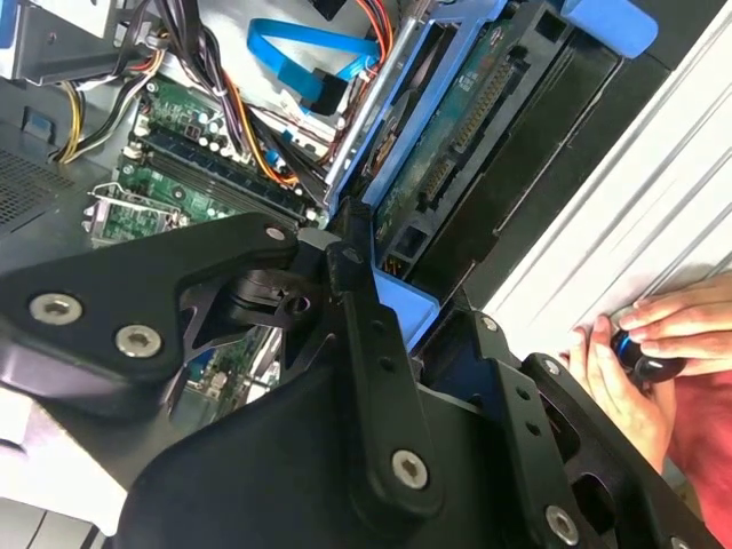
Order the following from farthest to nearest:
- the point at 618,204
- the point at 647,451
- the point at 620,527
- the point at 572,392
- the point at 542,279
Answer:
the point at 647,451
the point at 542,279
the point at 618,204
the point at 572,392
the point at 620,527

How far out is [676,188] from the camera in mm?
390

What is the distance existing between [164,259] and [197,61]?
23.5 cm

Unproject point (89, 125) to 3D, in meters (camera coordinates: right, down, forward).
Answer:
(-0.220, -0.117, 0.359)

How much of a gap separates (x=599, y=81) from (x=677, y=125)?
33.4 centimetres

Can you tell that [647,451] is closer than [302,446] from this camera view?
No

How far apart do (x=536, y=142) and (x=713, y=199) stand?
0.38 m

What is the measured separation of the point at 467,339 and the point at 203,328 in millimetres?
68

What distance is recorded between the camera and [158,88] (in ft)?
1.12

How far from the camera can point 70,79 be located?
23.8 cm

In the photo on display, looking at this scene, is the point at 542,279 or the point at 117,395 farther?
the point at 542,279

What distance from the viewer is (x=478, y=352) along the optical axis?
0.372ft

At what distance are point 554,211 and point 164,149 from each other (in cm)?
29.0

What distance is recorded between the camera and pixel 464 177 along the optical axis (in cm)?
12.3

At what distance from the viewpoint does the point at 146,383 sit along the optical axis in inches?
2.53

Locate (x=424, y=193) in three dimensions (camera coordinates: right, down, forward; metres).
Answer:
(0.017, -0.022, 0.127)

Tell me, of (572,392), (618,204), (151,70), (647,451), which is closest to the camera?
(572,392)

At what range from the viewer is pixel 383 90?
8.46 inches

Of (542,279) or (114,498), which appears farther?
(542,279)

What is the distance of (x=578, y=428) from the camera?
0.353 feet

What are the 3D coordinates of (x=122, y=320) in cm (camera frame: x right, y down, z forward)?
(-3.7, 0.8, 7.0)

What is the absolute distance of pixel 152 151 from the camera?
359 mm

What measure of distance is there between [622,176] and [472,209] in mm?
331
